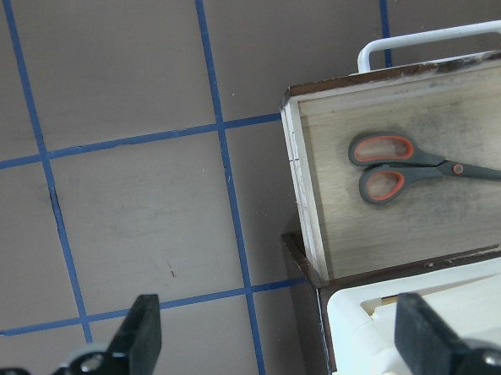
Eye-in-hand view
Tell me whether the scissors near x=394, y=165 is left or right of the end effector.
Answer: right
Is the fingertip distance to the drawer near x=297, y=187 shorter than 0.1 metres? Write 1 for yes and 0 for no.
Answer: 0
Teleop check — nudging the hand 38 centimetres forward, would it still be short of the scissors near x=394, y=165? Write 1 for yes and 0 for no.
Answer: 0
